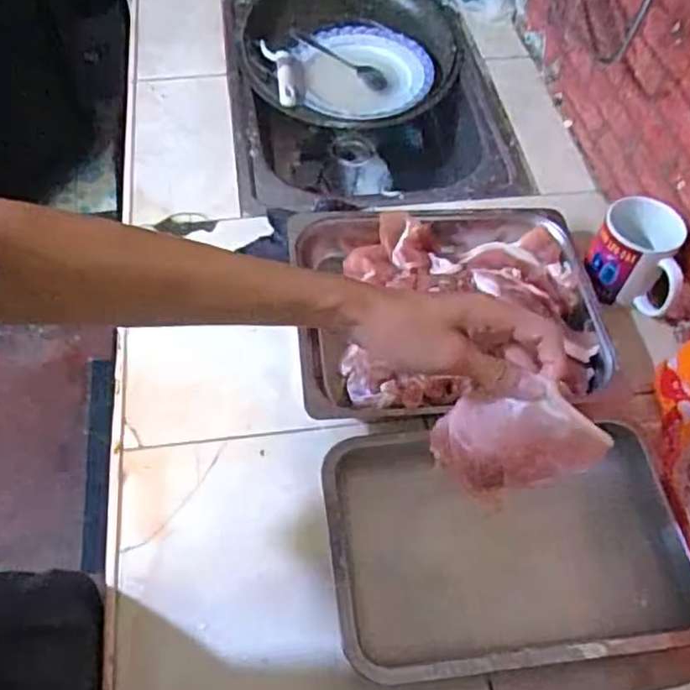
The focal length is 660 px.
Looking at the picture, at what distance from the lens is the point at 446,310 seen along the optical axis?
45.6 cm

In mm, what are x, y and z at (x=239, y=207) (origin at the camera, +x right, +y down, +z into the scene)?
(-132, -172, 836)

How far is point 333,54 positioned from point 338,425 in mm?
652

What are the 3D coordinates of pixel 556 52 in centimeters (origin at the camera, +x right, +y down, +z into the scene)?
(30.5, -42.3, 97.8)

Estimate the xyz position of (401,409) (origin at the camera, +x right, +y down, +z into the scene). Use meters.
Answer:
(0.052, 0.060, 0.618)

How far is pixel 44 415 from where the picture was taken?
5.246 feet

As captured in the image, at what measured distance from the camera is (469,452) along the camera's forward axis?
0.51 m

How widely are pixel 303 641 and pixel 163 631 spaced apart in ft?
0.39

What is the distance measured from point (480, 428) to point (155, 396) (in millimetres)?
346

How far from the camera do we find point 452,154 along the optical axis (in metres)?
1.05

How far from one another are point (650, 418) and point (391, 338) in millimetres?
381

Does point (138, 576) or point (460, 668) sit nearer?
point (460, 668)

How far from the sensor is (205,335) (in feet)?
2.37

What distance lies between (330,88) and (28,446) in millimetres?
1074

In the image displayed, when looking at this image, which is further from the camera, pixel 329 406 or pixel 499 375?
pixel 329 406

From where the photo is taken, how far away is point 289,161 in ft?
3.53

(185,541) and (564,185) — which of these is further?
(564,185)

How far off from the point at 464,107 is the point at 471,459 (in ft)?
2.16

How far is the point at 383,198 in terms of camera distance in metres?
0.86

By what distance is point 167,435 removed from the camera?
64.9 cm

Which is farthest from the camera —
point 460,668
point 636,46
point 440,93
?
point 440,93

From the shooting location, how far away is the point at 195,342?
0.72 meters

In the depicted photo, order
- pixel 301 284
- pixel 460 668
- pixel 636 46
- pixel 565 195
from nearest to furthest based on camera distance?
pixel 301 284 → pixel 460 668 → pixel 636 46 → pixel 565 195
